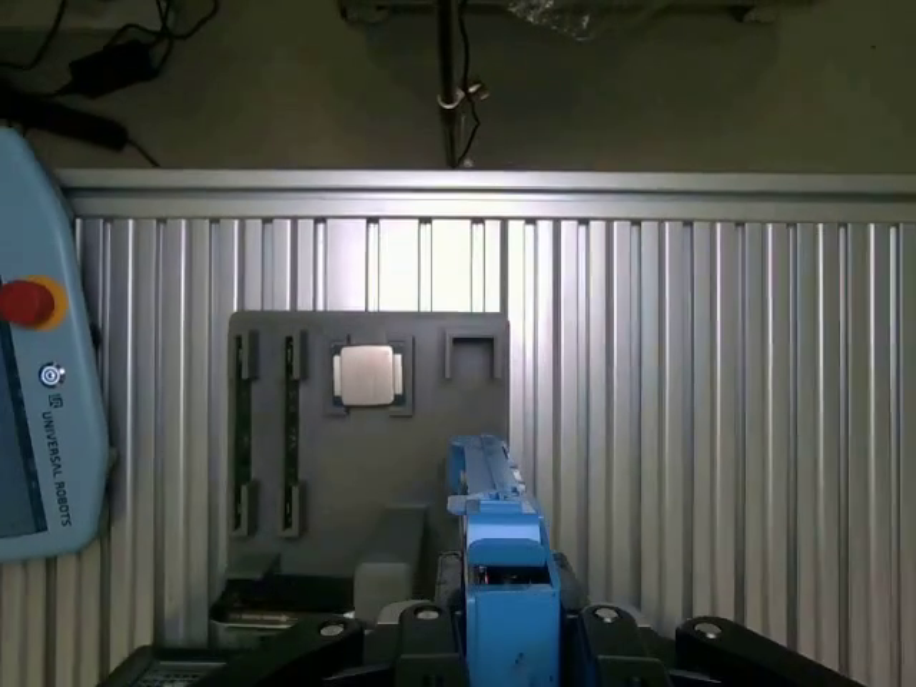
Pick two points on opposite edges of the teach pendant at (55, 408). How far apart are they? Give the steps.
Real size ~ 25.6 cm
Opposite edges: (55, 183), (55, 554)
Size in the image = 554 - 183 = 371 px
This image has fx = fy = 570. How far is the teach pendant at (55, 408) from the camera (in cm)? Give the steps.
Distance = focal length * real size / size in the image = 570 * 25.6 / 371 = 39.3 cm
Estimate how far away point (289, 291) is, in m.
0.419
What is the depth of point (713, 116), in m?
1.248
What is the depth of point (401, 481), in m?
0.409
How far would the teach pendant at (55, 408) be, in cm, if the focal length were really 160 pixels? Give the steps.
Distance = focal length * real size / size in the image = 160 * 25.6 / 371 = 11.0 cm
